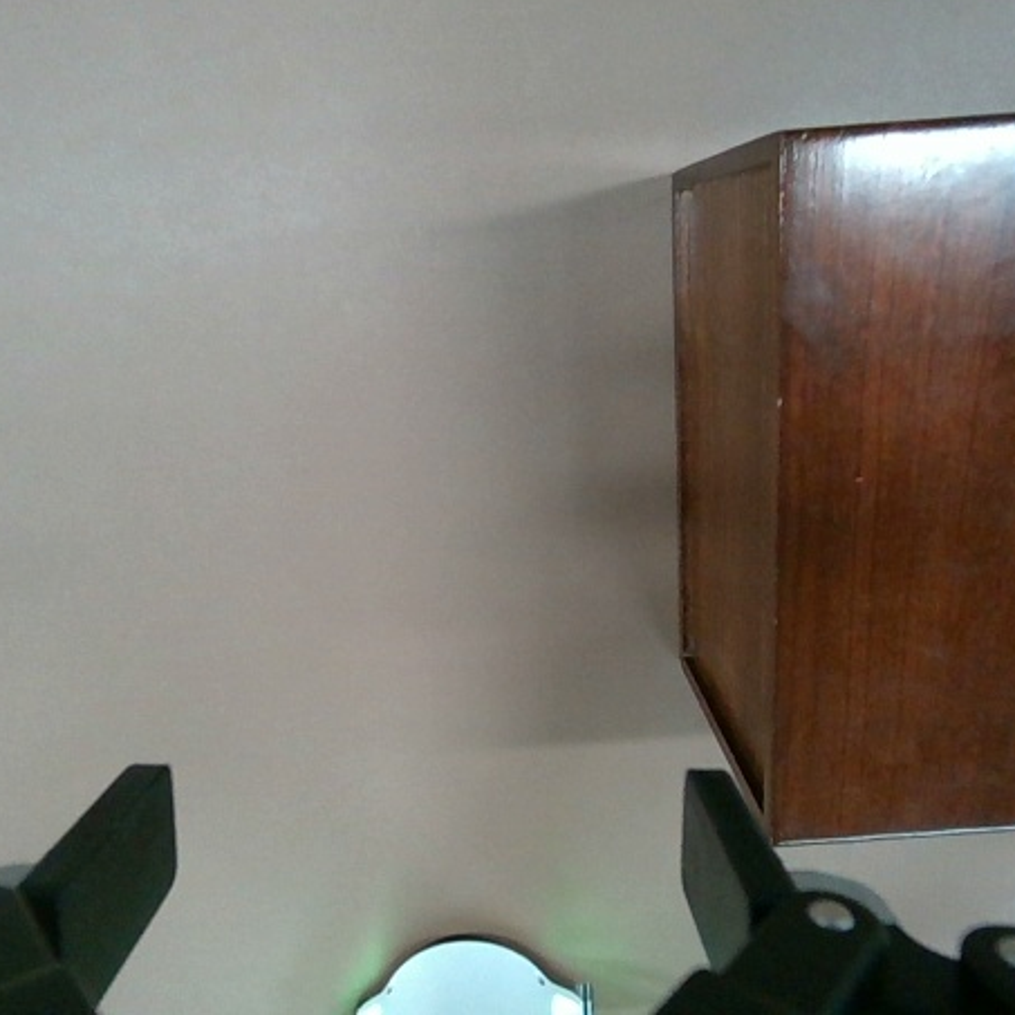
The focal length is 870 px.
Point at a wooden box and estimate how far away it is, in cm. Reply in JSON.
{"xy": [935, 314], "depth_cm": 37.2}
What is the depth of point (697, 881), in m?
0.14
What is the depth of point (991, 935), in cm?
9.8
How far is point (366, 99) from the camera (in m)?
0.55
